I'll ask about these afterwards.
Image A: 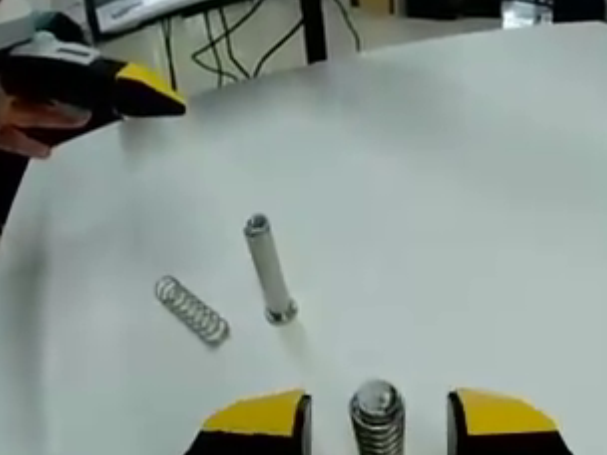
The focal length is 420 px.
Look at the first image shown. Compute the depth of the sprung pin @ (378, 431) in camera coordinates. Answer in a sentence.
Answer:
Looking through the camera, the sprung pin @ (378, 431) is about 112 mm away.
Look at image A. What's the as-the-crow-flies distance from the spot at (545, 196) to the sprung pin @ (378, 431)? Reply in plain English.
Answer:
Straight-line distance, the spot at (545, 196) to the sprung pin @ (378, 431): 219 mm.
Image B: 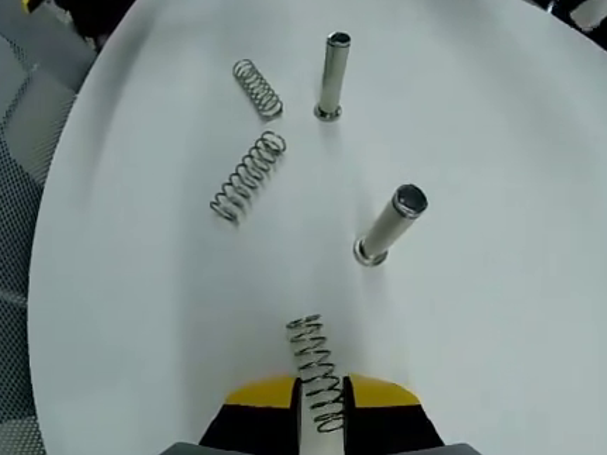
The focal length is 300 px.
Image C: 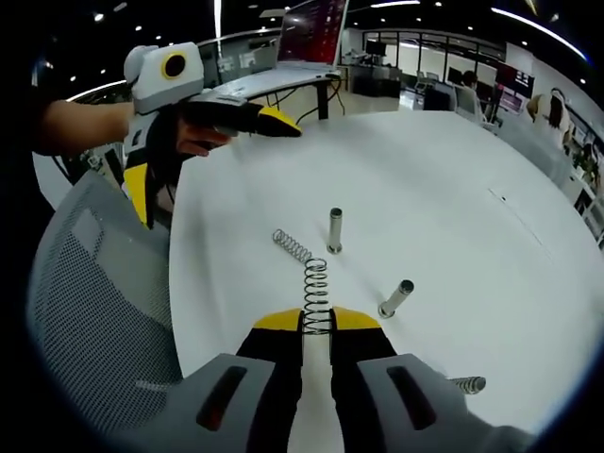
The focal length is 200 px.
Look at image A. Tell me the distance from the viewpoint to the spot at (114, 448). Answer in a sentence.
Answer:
By my estimate, the spot at (114, 448) is 160 mm from the camera.
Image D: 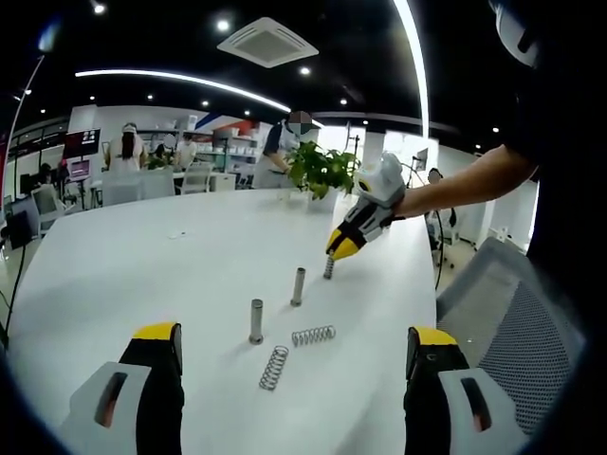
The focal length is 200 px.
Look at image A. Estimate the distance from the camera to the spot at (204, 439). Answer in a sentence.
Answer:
The range from the camera to the spot at (204, 439) is 81 mm.
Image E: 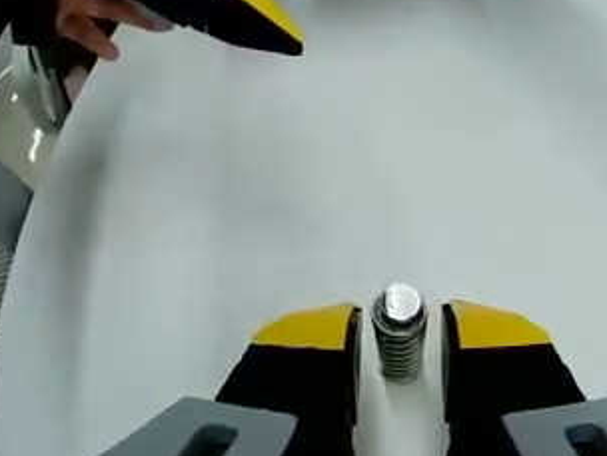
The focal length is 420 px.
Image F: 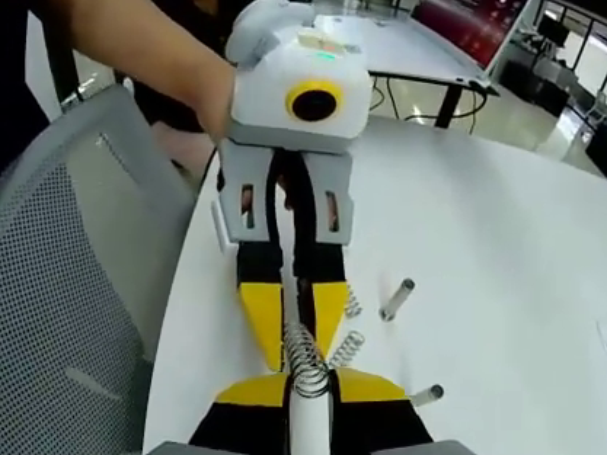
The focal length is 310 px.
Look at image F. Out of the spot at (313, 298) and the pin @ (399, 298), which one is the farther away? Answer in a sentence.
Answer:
For the spot at (313, 298) versus the pin @ (399, 298), the deeper object is the pin @ (399, 298).
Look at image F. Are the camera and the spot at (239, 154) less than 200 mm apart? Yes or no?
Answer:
yes
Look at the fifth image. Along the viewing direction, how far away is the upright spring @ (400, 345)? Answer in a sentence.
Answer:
The upright spring @ (400, 345) sits 122 mm from the camera.
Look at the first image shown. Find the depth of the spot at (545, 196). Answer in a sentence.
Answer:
The depth of the spot at (545, 196) is 256 mm.
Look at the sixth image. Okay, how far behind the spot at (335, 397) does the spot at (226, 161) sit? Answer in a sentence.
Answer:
The range offset of the spot at (226, 161) beyond the spot at (335, 397) is 78 mm.
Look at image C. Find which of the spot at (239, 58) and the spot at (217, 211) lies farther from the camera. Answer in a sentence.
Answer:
Checking the spot at (239, 58) against the spot at (217, 211), the farther from the camera turns out to be the spot at (239, 58).
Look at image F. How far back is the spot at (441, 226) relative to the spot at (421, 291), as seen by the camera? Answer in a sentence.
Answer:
The camera's distance to the spot at (441, 226) is greater than its distance to the spot at (421, 291) by 69 mm.
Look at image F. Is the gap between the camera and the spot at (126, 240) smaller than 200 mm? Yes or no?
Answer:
no
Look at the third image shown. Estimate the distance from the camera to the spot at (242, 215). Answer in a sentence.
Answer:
The depth of the spot at (242, 215) is 274 mm.
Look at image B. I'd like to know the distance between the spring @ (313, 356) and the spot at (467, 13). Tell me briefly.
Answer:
Straight-line distance, the spring @ (313, 356) to the spot at (467, 13): 422 mm.
